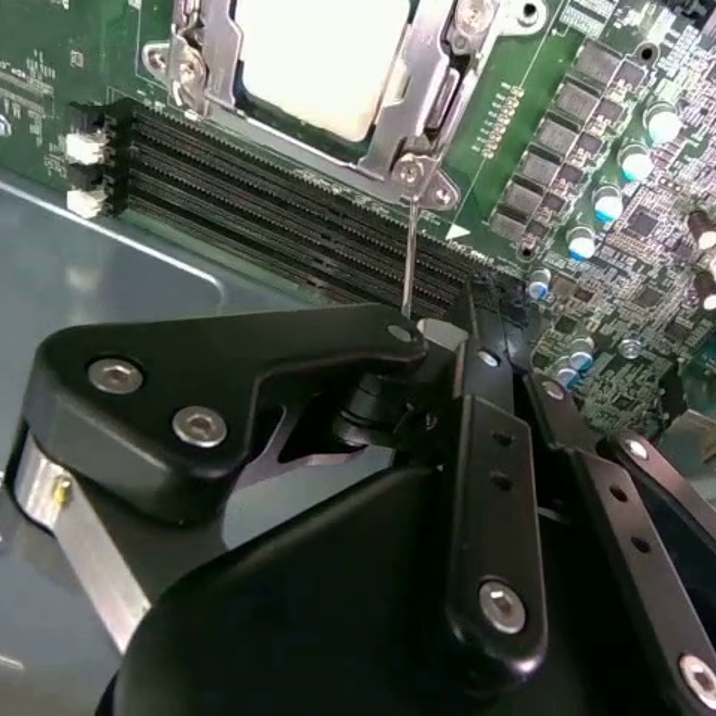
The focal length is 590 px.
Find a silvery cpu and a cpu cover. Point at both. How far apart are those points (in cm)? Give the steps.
Silvery cpu: at (319, 58), depth ≈ 15.9 cm
Cpu cover: at (437, 90), depth ≈ 16.2 cm
Gap across the image ≈ 3.3 cm
Depth gap = 16.2 − 15.9 = 0.3 cm
Distance = √(gap across the image² + depth gap²) = √(3.3² + 0.3²) = 3.3 cm
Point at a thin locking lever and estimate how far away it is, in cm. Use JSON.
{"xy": [410, 240], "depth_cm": 19.1}
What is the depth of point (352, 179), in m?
0.18
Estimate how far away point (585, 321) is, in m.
0.20
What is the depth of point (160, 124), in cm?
18.4
